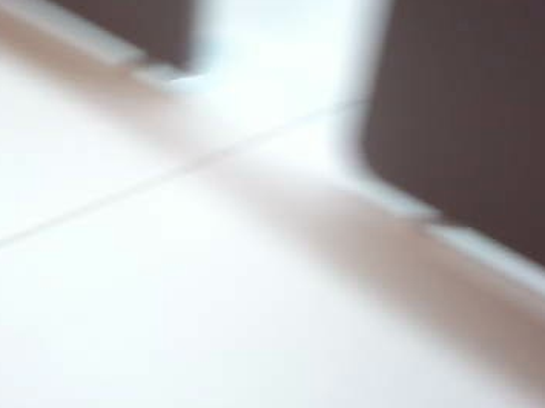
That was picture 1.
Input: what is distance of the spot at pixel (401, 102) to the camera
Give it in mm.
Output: approximately 635 millimetres
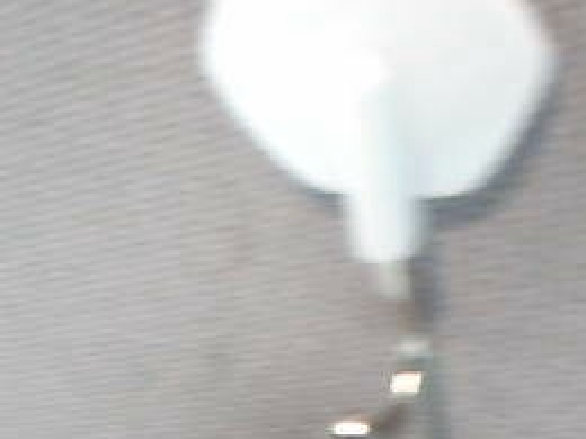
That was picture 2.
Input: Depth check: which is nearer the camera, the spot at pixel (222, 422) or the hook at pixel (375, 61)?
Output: the hook at pixel (375, 61)
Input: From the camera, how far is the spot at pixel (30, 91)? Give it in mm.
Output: approximately 110 millimetres
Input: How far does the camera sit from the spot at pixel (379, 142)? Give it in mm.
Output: approximately 93 millimetres
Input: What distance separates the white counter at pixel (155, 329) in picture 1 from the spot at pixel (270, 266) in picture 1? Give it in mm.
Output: approximately 124 millimetres
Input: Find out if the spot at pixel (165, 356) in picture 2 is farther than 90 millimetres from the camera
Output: yep
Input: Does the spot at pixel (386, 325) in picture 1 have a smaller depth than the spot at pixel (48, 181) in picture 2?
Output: nope
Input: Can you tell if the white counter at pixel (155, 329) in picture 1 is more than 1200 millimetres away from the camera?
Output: nope
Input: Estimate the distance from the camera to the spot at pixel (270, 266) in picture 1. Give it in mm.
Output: approximately 576 millimetres
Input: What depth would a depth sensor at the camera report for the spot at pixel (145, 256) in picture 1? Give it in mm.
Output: approximately 555 millimetres
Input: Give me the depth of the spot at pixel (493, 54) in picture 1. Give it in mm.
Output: approximately 569 millimetres
